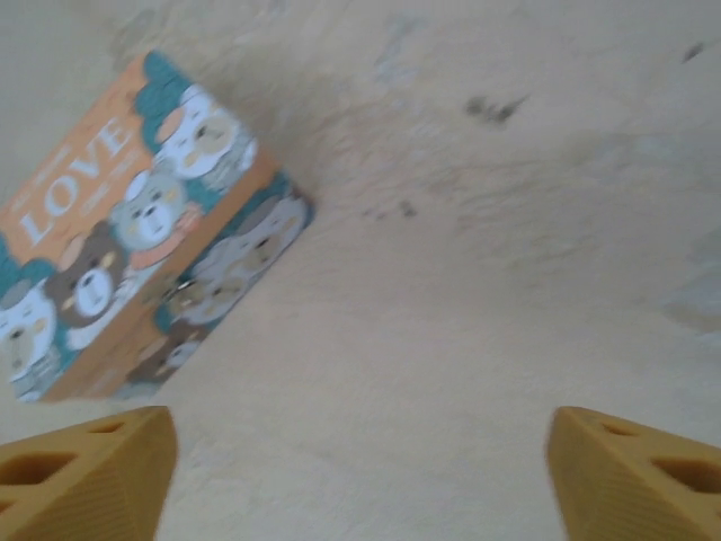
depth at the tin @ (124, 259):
21.9 cm
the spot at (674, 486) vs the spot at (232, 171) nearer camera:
The spot at (674, 486)
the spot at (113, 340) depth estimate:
22.0 cm
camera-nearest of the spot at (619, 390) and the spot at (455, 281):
The spot at (619, 390)
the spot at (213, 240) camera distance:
22.4 cm
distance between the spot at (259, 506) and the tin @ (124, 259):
14.7 cm
